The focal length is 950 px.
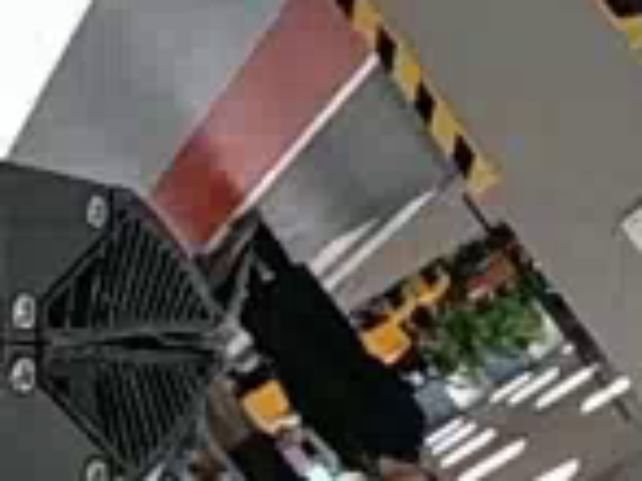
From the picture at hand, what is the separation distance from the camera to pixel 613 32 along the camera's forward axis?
231.8 cm

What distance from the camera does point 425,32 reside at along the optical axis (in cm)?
263.7

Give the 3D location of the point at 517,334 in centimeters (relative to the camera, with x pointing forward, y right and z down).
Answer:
(1022.2, 217.5, 102.8)

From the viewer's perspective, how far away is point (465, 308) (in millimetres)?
10368

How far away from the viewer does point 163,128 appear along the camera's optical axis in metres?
3.175

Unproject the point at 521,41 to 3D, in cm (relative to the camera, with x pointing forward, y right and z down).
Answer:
(246.8, 52.8, -51.7)

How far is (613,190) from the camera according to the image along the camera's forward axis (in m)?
2.424

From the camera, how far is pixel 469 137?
8.669 feet

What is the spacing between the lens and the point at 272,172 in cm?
439.4

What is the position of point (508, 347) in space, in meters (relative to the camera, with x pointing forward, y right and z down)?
(10.329, 2.100, 1.185)

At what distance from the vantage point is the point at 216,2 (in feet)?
8.719

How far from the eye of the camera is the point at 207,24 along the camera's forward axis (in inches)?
107.83

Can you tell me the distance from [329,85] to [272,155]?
1.577 feet
